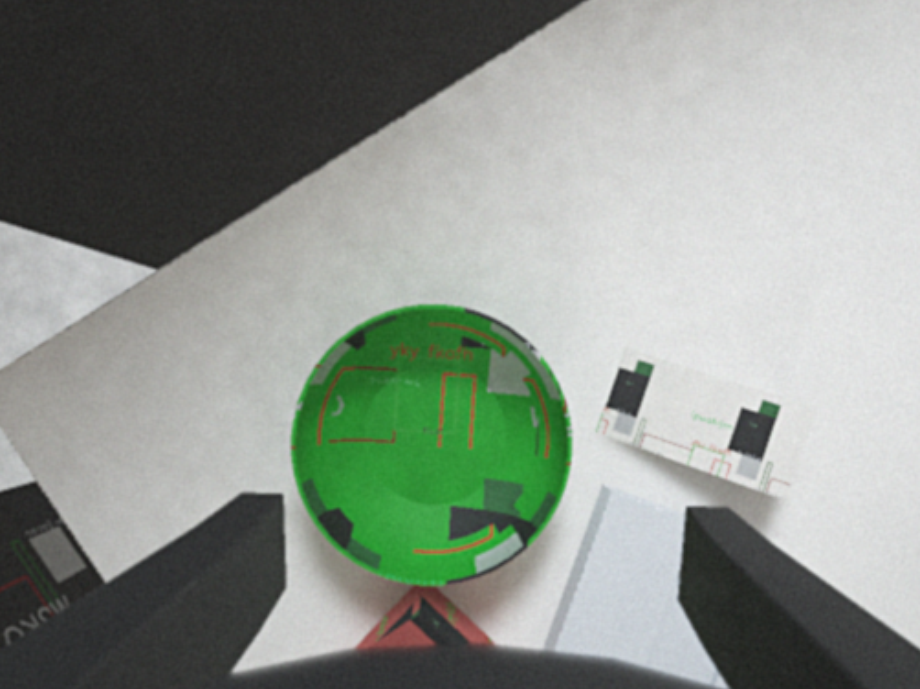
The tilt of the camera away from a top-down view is 2 degrees.
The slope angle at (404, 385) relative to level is 0 degrees.
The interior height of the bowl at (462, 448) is 4.7 centimetres.
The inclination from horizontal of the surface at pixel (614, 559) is 0 degrees.
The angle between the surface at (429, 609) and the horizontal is 90 degrees.
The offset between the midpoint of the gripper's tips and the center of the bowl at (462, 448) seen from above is 1.7 centimetres.
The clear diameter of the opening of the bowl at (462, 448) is 14.5 centimetres.
